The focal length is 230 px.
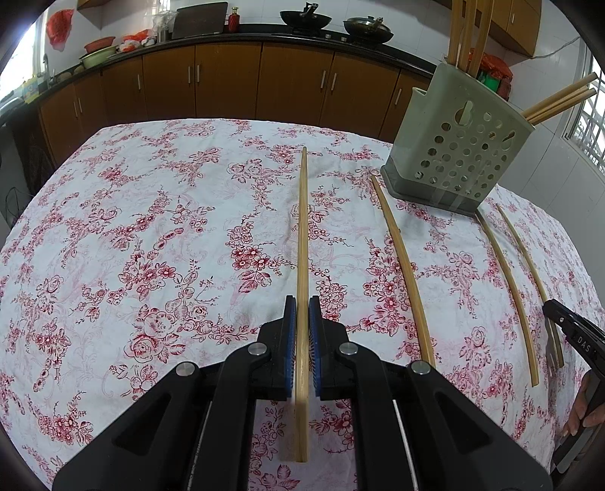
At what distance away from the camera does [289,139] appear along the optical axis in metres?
0.264

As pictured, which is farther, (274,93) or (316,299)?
(274,93)

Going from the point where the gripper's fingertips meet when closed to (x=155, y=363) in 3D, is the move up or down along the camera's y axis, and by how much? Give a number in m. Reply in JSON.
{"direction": "down", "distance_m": 0.029}

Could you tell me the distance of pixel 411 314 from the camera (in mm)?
140

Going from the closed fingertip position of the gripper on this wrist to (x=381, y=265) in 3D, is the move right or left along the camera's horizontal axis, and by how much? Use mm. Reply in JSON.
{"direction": "right", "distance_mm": 58}

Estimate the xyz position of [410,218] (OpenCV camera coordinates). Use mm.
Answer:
(104, -26, 205)

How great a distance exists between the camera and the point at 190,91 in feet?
3.410

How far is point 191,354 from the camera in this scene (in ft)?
0.342

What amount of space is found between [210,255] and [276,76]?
4.186 feet

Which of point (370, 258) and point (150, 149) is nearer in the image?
point (370, 258)

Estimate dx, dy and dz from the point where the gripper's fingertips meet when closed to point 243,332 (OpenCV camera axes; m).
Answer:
(-0.031, 0.012, -0.012)

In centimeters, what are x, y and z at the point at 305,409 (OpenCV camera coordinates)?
(0.2, 8.2, 9.5)

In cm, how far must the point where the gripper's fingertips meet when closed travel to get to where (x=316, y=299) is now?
1.8

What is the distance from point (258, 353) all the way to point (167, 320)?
0.073 meters

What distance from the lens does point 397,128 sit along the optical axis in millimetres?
1238

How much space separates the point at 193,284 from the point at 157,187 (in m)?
0.112

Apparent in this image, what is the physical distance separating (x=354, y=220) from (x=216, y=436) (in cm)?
17.5

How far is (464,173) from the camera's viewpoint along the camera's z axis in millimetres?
190

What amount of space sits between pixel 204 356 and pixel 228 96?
1.401 meters

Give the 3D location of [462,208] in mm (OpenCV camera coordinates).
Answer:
(192, -44, 228)

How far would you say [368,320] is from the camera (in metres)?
0.134

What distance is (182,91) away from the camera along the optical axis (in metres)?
1.030

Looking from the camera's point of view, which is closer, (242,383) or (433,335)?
(242,383)

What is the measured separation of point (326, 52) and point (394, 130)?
0.637 m

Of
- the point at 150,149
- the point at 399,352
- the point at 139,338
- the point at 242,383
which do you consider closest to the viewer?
the point at 242,383

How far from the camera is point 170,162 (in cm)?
20.5

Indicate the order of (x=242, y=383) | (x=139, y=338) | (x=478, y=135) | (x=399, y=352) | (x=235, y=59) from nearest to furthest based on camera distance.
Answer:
(x=242, y=383)
(x=139, y=338)
(x=399, y=352)
(x=478, y=135)
(x=235, y=59)
